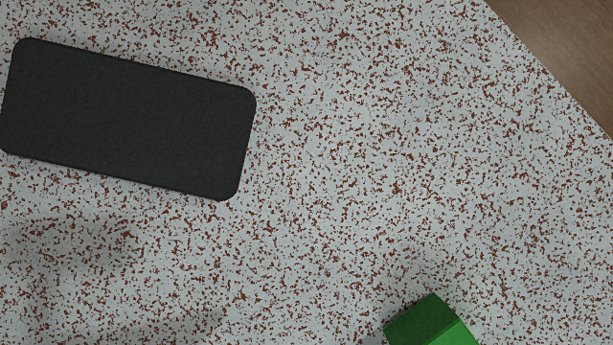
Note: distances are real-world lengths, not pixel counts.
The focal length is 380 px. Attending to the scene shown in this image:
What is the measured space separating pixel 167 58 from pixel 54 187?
0.10 meters

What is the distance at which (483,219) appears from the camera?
0.774ft

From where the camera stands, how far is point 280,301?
0.23m

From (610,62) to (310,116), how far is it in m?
1.23

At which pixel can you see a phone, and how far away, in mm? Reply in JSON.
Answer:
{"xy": [125, 119], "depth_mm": 220}

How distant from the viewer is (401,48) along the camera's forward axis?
23.0 centimetres

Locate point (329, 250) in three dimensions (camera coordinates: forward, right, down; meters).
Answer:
(0.234, 0.014, 0.048)

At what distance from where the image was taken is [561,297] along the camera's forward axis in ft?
0.79

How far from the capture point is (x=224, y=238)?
0.762 feet

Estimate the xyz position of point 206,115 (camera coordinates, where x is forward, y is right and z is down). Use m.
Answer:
(0.221, -0.058, -0.033)

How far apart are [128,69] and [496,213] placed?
0.769 feet

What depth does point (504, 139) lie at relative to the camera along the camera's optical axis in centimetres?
23.4

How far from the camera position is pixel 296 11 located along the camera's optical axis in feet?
0.75

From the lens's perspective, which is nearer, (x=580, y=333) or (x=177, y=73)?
(x=177, y=73)

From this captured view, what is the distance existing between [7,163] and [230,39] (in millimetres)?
151

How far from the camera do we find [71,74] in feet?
0.71
